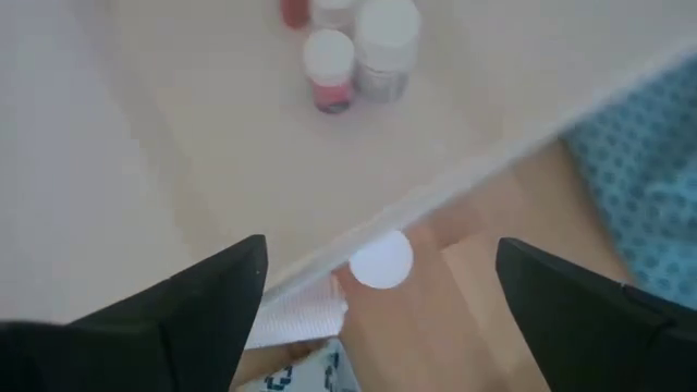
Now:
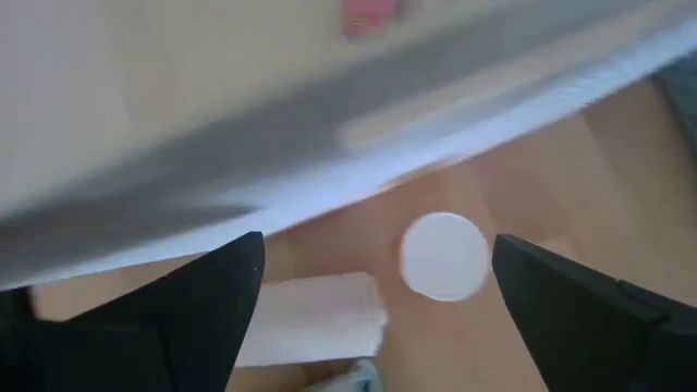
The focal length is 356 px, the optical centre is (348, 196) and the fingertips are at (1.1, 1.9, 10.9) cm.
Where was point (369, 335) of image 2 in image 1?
[334, 321]
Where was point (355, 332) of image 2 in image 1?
[323, 318]
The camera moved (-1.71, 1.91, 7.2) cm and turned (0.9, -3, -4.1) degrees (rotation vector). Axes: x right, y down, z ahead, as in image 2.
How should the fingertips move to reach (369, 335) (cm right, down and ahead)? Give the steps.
In image 1: (334, 321)
Lens distortion: small
Corrected for the turn = (334, 321) rotated by (-0.9, 3, 4.1) degrees = (343, 326)
Disparity in x = 343 - 369 = -26 px
Pixels from centre = 343 - 348 = -5 px
Depth = (focal length * move right - pixels from centre * move ahead) / disparity = (356 * (-1.71) - (-5) * 7.2) / (-26) = (-608.76 - (-36)) / (-26) = -572.76 / (-26) = 22.0 cm
Right of the camera = (x - centre x) * depth / focal length = (369 - 348) * 22.0 / 356 = 1.3 cm
Down from the camera = (y - centre y) * depth / focal length = (335 - 196) * 22.0 / 356 = 8.6 cm
Offset = (right, down, depth) - fingertips = (1.3, 8.6, 22.0) - (1.1, 1.9, 10.9) = (0.2, 6.7, 11.1) cm
Between the fingers? no
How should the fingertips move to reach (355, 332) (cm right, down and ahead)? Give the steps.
In image 1: (323, 318)
Lens distortion: small
Corrected for the turn = (323, 318) rotated by (-0.9, 3, 4.1) degrees = (333, 322)
Disparity in x = 333 - 355 = -22 px
Pixels from centre = 333 - 348 = -15 px
Depth = (focal length * move right - pixels from centre * move ahead) / disparity = (356 * (-1.71) - (-15) * 7.2) / (-22) = (-608.76 - (-108)) / (-22) = -500.76 / (-22) = 22.8 cm
Right of the camera = (x - centre x) * depth / focal length = (355 - 348) * 22.8 / 356 = 0.4 cm
Down from the camera = (y - centre y) * depth / focal length = (332 - 196) * 22.8 / 356 = 8.7 cm
Offset = (right, down, depth) - fingertips = (0.4, 8.7, 22.8) - (1.1, 1.9, 10.9) = (-0.7, 6.8, 11.9) cm
Between the fingers? no
